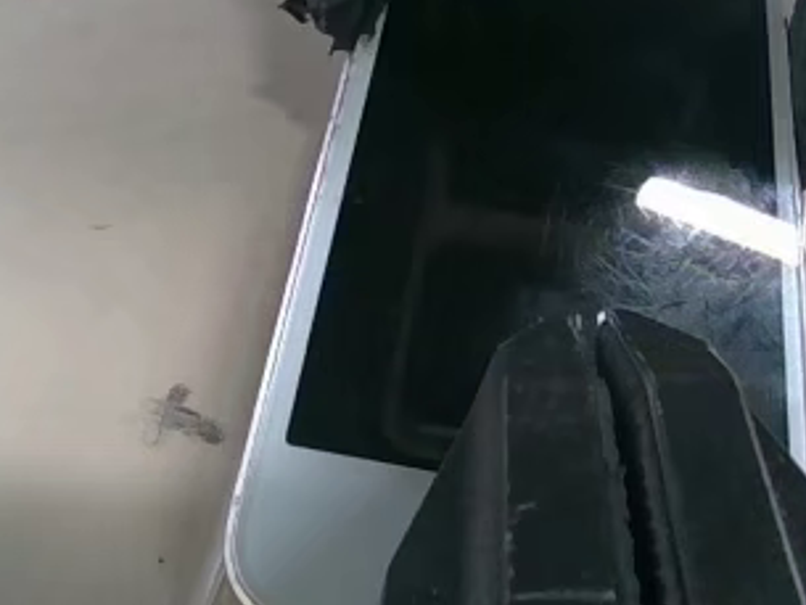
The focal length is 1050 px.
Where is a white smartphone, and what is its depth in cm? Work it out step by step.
Location: (558, 138)
Edge pixels: (310, 205), (804, 331)
Size in pixels = sqrt((804 - 310)**2 + (331 - 205)**2) = 510 px
Real size ~ 5.4 cm
Depth = focal length * real size / size in pixels = 1050 * 5.4 / 510 = 11.1 cm
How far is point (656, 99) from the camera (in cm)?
12.1
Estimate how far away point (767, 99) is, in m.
0.125
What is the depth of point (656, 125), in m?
0.119
